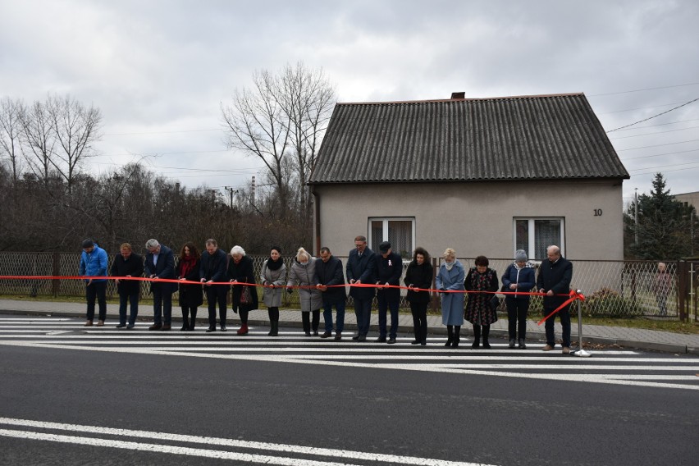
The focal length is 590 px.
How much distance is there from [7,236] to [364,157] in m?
14.2

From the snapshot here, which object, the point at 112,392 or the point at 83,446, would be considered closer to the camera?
the point at 83,446

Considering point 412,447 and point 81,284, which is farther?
point 81,284

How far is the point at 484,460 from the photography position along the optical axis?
175 inches

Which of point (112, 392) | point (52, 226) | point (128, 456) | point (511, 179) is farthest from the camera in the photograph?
point (52, 226)

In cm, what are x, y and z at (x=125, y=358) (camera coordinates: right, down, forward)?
(-326, 182, 863)

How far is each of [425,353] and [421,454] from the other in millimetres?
5086

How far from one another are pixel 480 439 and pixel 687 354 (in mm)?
6725

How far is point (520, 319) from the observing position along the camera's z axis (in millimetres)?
10344

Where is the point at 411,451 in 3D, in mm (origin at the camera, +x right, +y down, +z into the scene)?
(484, 1709, 4641)

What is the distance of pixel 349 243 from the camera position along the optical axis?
57.3ft

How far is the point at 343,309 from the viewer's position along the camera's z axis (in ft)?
36.3

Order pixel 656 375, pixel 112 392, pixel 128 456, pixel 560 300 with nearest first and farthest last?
pixel 128 456 → pixel 112 392 → pixel 656 375 → pixel 560 300

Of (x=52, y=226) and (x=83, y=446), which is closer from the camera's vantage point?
(x=83, y=446)

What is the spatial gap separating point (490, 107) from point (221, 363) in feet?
49.8

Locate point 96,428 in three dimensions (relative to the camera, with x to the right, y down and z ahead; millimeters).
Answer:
(-2206, 1706, 5176)

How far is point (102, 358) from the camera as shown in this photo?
8.59 m

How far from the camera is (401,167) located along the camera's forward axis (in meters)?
17.6

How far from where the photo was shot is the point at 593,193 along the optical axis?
16312mm

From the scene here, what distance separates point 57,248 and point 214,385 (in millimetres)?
18734

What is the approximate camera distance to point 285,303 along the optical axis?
15.9m

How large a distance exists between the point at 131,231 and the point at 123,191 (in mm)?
2095

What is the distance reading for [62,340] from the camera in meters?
10.3
